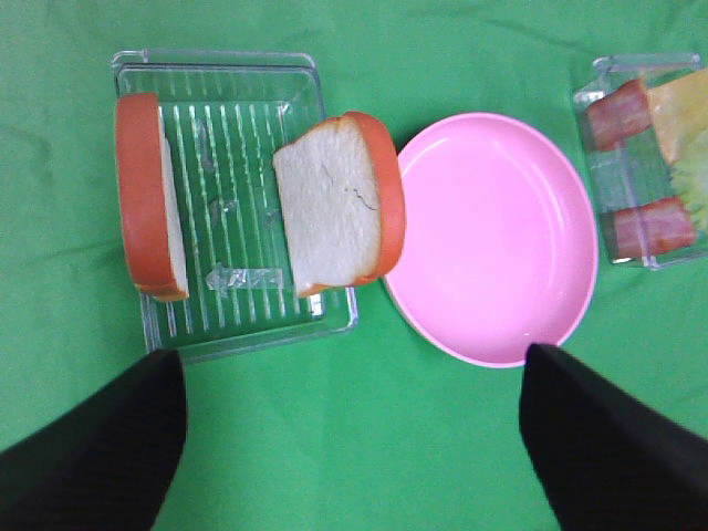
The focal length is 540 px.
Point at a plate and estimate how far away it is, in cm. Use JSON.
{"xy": [495, 271], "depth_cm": 46.7}
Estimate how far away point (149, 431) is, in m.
0.101
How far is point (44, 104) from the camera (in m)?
0.361
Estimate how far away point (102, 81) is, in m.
0.377
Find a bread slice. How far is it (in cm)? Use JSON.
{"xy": [340, 187], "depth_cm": 32.4}
